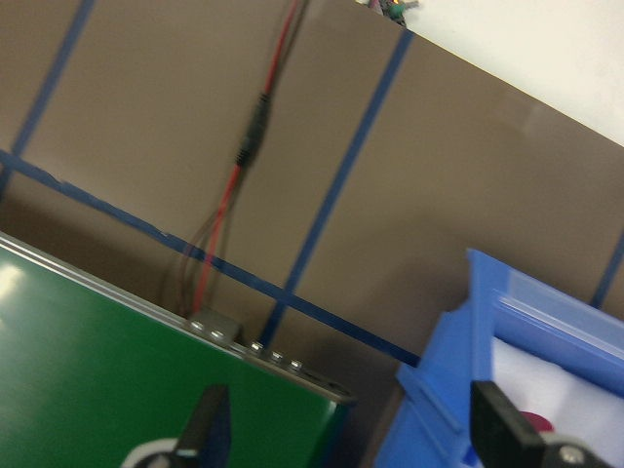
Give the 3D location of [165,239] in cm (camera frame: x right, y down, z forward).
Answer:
(-11.9, 0.4, 36.2)

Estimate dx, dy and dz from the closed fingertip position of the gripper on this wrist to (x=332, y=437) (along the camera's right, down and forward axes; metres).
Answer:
(0.001, 0.078, 0.142)

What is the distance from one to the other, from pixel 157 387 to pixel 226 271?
0.342 ft

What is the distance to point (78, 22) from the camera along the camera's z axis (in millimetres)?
356

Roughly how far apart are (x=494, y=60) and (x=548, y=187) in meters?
0.12

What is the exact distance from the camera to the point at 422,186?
0.37 meters

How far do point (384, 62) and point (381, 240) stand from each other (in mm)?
144

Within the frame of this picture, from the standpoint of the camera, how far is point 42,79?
355 millimetres

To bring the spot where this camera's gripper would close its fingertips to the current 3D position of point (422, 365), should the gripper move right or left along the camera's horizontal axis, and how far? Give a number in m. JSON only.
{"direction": "right", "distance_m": 0.074}

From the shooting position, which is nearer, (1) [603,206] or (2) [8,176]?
(2) [8,176]

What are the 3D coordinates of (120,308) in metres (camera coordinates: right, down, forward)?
(-0.124, 0.048, 0.291)

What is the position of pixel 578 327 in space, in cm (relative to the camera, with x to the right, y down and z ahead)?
(18.3, 6.4, 31.3)

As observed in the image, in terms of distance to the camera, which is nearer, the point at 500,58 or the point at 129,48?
the point at 129,48

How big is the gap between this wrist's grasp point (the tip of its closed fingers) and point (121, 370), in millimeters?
191

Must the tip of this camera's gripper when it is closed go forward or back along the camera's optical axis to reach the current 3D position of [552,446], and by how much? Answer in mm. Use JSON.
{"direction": "back", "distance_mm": 52}

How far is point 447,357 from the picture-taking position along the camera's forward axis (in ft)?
1.04

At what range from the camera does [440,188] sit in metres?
0.37

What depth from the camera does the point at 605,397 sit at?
35.1 centimetres

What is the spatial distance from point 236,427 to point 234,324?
8.2cm

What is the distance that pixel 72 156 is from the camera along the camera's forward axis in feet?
1.17

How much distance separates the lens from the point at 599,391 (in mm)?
350

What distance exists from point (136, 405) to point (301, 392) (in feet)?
0.35

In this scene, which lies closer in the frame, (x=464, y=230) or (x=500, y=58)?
(x=464, y=230)

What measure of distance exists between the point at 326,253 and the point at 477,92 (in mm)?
182

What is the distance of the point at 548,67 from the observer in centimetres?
40.3
